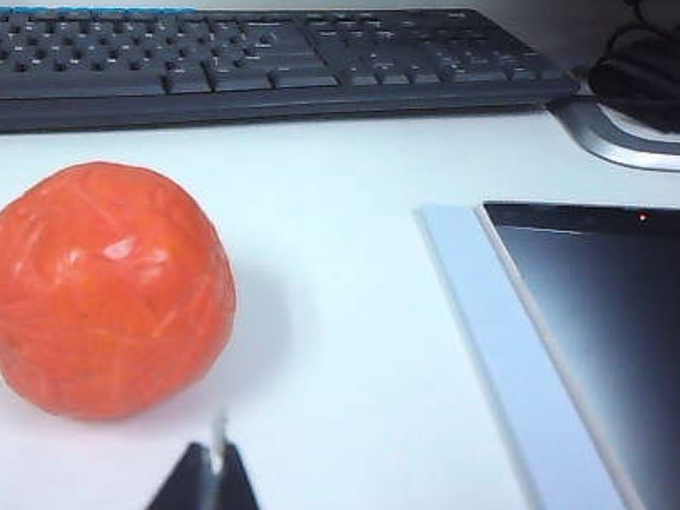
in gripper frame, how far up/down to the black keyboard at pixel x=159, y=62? Shift 7.2 cm down.
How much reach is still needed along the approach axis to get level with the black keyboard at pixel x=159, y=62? 32.4 cm forward.
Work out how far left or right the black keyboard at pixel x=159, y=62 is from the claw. It comes to 6.5 cm left.
